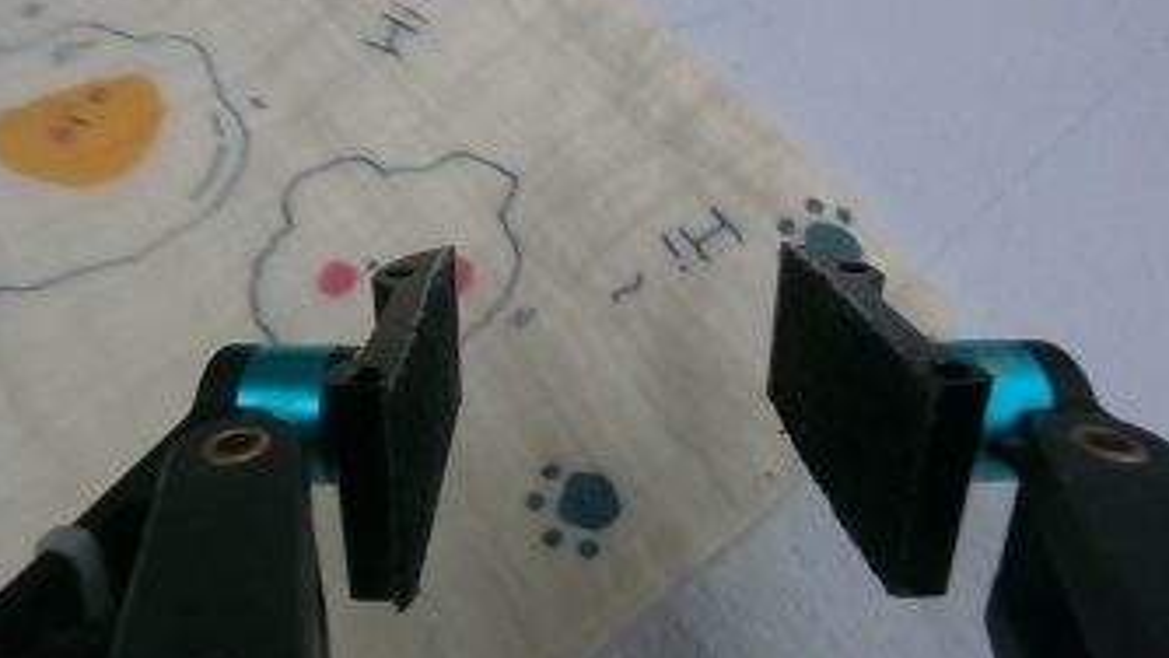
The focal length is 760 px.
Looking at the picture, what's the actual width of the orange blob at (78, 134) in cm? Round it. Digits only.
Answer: 4
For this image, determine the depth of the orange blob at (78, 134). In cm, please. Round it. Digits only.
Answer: 17
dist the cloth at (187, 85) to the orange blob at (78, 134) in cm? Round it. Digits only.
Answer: 3
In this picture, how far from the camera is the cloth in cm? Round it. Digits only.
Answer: 18
